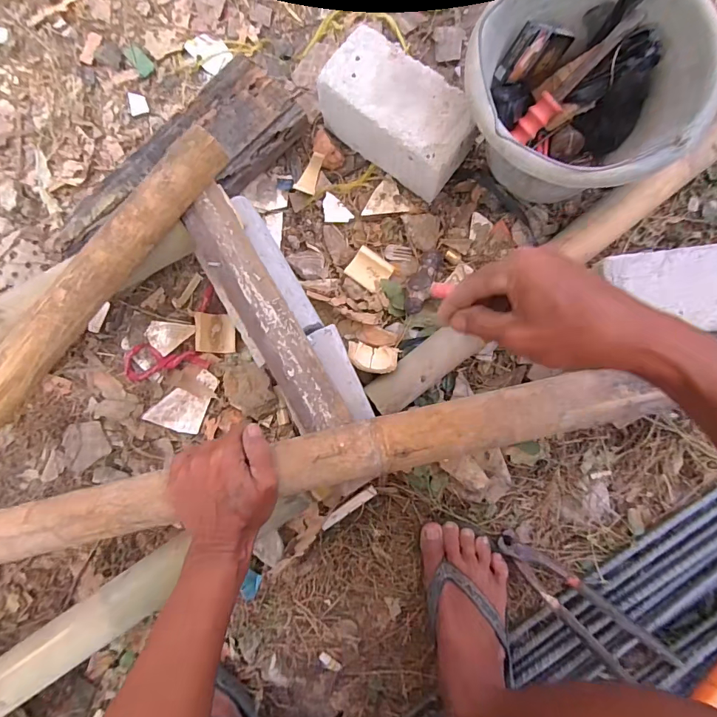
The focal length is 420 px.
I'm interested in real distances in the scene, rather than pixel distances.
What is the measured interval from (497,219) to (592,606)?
52.4 centimetres

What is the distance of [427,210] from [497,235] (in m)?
0.106

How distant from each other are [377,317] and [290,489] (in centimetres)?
26.2

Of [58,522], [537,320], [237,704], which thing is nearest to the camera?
[537,320]

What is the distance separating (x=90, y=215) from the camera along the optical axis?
0.573 m

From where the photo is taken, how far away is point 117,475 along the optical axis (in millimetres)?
593

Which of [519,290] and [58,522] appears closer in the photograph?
[519,290]

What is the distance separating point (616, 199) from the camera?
53.5 cm

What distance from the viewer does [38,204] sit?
0.640m

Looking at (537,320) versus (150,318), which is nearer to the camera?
(537,320)

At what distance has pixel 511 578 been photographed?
1.817 ft

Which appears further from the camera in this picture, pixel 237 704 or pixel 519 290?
pixel 237 704

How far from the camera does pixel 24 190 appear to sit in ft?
2.073

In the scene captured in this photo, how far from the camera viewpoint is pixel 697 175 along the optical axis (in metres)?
0.559

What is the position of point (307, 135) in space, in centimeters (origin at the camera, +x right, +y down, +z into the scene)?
(-7.5, -33.2, 62.1)

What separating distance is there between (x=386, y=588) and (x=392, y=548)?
5.1 cm

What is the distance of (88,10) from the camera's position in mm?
658

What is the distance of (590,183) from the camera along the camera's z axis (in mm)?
434

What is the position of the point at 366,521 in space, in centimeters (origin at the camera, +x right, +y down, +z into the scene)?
(1.1, 22.2, 56.8)

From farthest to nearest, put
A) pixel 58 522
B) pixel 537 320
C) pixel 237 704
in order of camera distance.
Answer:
pixel 237 704 → pixel 58 522 → pixel 537 320

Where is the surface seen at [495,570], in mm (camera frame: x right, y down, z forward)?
(176, 271, 534)

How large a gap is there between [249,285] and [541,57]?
0.451 meters

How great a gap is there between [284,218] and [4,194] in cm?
43.2
